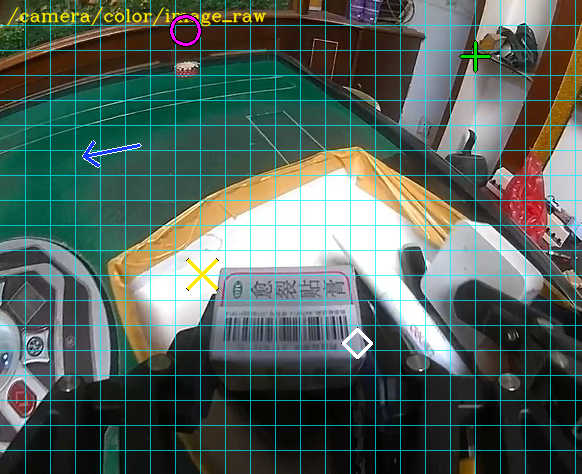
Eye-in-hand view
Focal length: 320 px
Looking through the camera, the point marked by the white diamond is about 9.5 centimetres away.
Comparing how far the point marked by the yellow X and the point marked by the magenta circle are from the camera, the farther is the point marked by the magenta circle.
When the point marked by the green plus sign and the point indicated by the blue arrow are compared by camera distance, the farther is the point marked by the green plus sign.
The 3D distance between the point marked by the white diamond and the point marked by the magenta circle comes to 120.7 centimetres.
